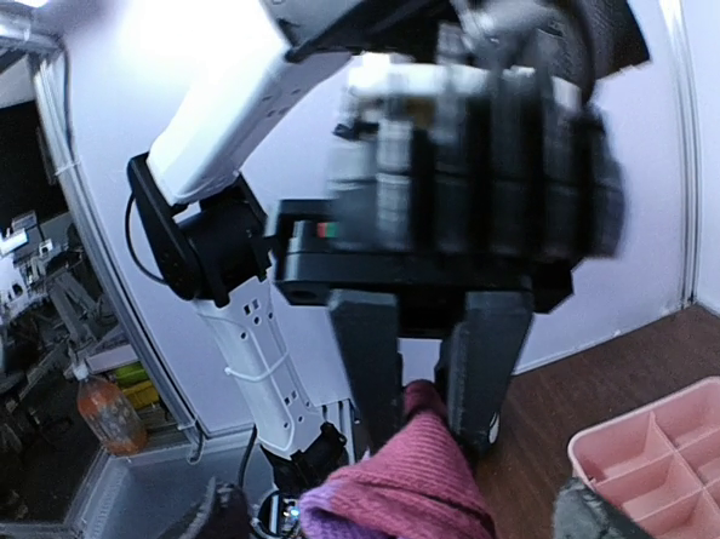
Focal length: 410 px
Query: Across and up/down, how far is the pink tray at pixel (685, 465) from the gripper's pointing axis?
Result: right 30.6 cm, down 21.8 cm
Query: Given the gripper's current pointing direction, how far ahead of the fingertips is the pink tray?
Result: about 16.5 cm
